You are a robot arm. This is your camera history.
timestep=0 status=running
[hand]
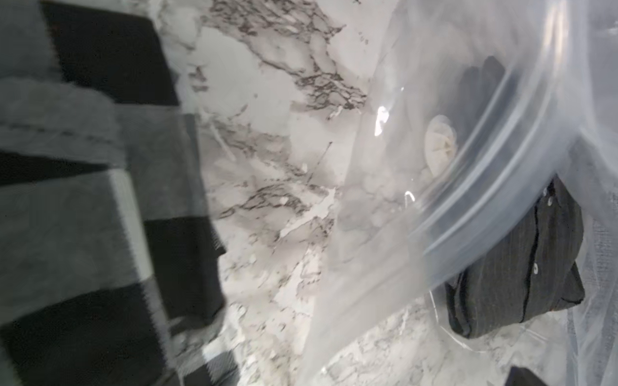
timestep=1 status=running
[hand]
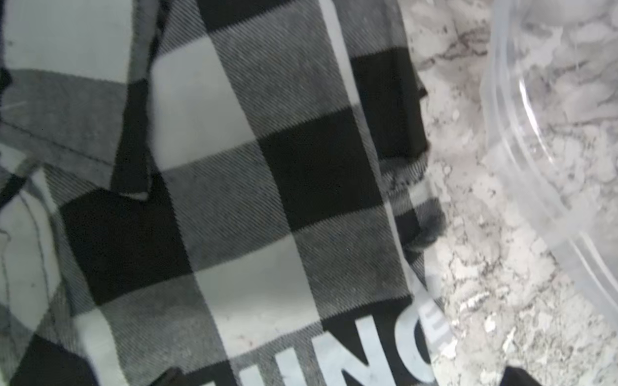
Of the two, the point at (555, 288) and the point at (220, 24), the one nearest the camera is the point at (220, 24).
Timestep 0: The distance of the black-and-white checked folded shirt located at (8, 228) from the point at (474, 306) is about 311 mm.
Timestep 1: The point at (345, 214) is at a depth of 126 mm.
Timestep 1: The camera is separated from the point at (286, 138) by 121 mm.
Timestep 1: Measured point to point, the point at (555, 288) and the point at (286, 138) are 166 mm apart.
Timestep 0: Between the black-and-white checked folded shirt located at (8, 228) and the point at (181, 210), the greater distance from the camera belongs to the point at (181, 210).
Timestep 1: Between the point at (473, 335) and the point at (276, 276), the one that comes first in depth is the point at (276, 276).
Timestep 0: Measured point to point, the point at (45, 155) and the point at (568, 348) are 750 mm apart.
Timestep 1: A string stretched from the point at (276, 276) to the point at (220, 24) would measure 86 mm.
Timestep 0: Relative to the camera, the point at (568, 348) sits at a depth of 548 mm.
